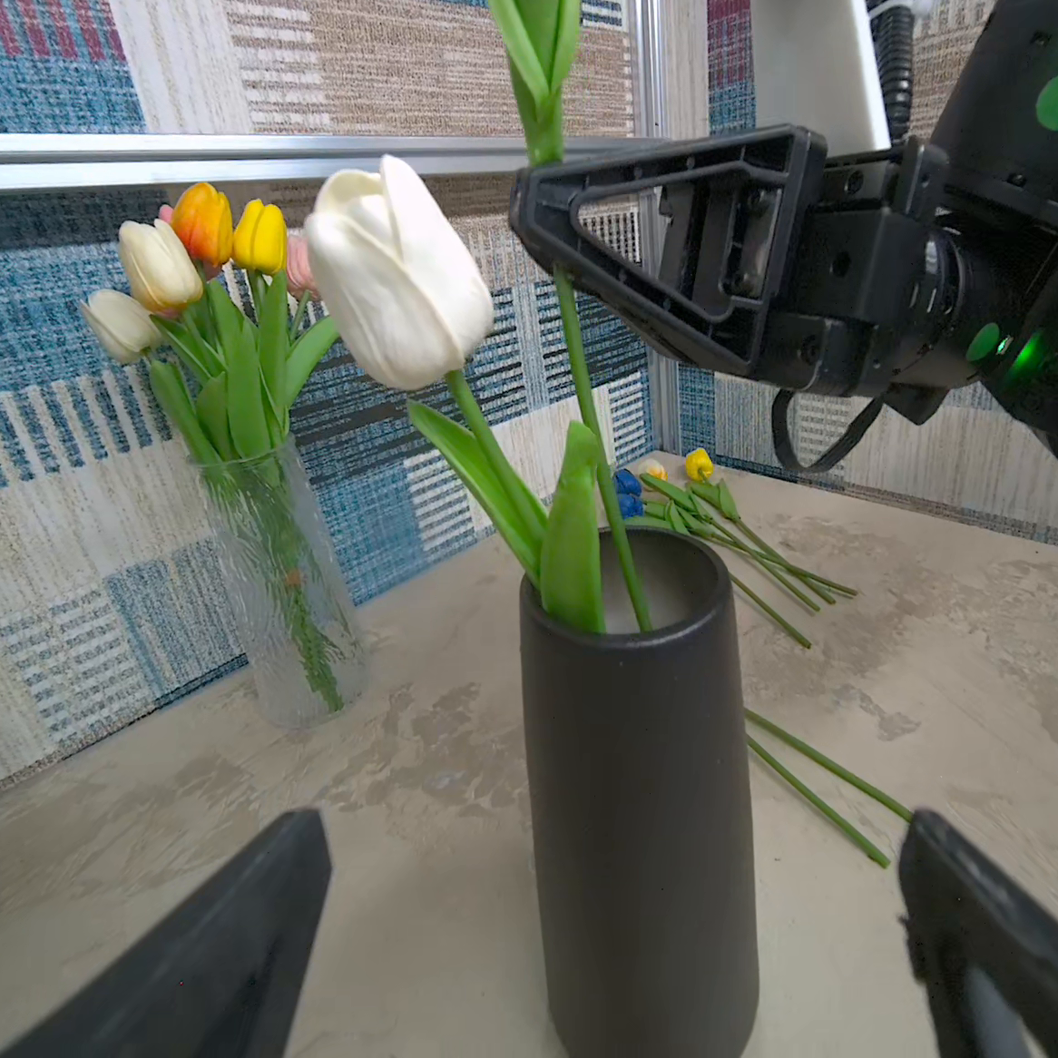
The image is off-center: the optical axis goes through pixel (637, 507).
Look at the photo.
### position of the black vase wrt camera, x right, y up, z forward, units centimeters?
(0.9, -7.7, 18.8)

